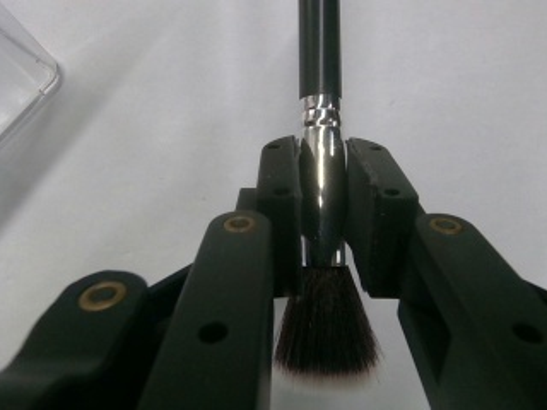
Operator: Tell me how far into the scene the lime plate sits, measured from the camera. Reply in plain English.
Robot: I can't find the lime plate in this picture.
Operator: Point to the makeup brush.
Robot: column 320, row 77
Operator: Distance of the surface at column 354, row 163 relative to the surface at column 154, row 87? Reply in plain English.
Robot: Approximately 94 mm.
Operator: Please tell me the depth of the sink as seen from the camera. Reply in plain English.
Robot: I don't see any sink in this image.
